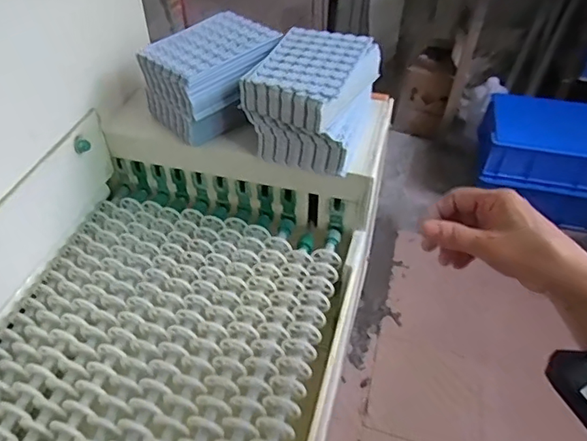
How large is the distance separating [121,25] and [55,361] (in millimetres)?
506

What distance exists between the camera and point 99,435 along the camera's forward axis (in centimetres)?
51.0

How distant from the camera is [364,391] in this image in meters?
1.519

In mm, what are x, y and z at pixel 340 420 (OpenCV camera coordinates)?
(127, 567, 1449)

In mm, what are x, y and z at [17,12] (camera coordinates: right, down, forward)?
(-384, -289, 632)

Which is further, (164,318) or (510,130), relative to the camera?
(510,130)

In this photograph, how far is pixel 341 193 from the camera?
0.684 meters

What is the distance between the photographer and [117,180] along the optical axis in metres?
0.784

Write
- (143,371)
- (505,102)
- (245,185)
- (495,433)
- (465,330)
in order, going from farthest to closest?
(505,102) → (465,330) → (495,433) → (245,185) → (143,371)

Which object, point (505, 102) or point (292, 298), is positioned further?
point (505, 102)

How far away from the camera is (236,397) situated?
54.4 centimetres

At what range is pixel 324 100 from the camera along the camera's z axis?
56.9 centimetres

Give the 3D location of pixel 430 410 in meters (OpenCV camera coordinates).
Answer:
(0.386, 0.545, 1.496)

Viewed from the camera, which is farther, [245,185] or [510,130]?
[510,130]

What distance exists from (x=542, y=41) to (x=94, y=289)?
2.316m

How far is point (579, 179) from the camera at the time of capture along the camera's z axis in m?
1.893

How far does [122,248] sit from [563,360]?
0.541 m

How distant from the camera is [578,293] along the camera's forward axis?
39.7 cm

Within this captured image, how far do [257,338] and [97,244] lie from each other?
11.18 inches

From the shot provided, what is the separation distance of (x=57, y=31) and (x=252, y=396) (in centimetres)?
57.5

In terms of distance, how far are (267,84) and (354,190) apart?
0.613 feet

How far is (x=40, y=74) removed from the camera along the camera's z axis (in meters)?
0.678

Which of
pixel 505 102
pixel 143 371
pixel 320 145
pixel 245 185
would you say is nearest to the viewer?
pixel 143 371
